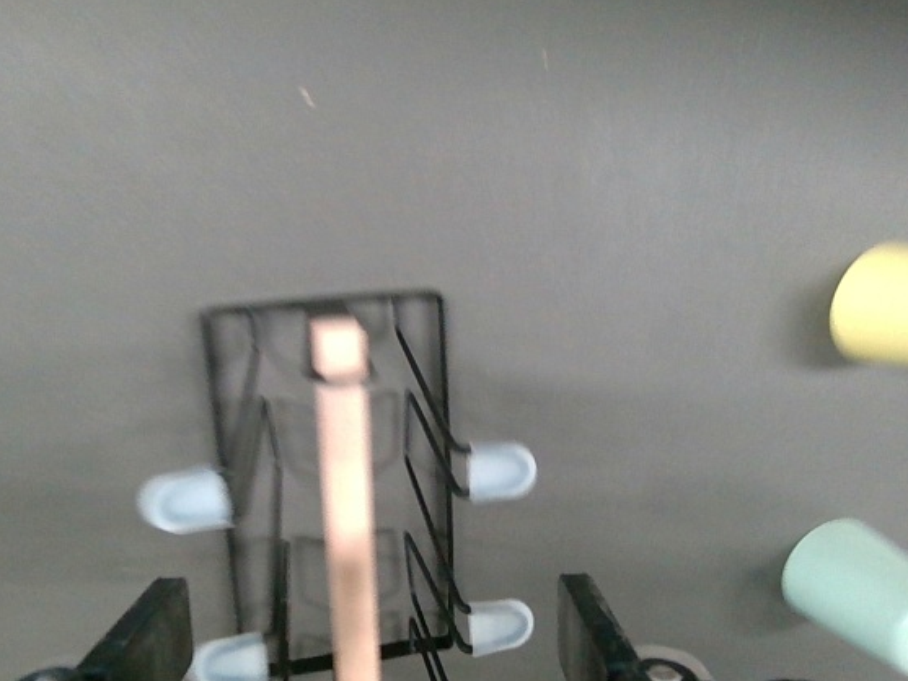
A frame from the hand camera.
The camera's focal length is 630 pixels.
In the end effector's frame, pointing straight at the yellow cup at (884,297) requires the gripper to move up.
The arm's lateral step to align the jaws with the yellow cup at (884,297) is 0.290 meters to the right.
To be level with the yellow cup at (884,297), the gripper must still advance 0.219 meters.
